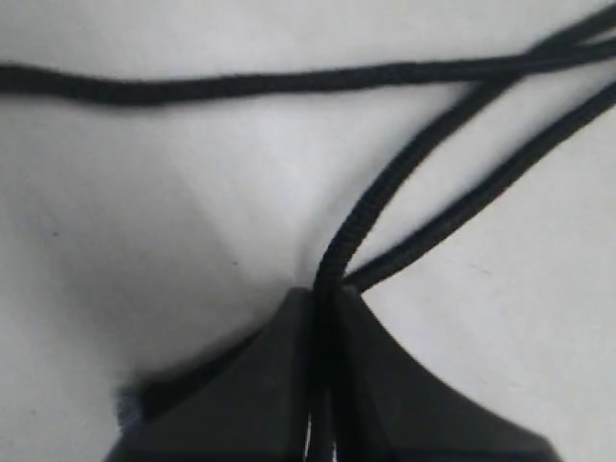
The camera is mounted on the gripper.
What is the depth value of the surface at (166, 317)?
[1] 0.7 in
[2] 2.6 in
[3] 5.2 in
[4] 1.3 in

[3] 5.2 in

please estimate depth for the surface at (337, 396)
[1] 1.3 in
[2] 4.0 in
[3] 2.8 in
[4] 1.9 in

[2] 4.0 in

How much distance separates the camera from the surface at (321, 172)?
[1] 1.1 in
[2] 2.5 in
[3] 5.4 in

[3] 5.4 in

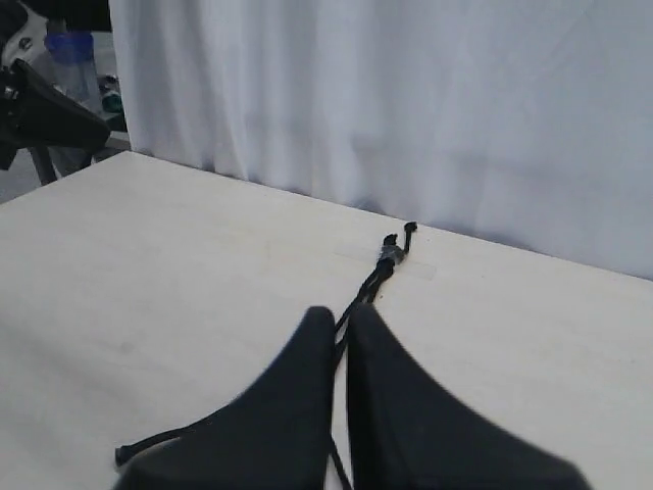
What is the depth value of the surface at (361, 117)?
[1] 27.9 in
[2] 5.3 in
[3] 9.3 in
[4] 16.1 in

[1] 27.9 in

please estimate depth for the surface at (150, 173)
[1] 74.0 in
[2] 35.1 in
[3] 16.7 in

[2] 35.1 in

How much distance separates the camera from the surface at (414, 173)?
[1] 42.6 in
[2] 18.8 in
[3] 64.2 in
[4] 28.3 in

[4] 28.3 in

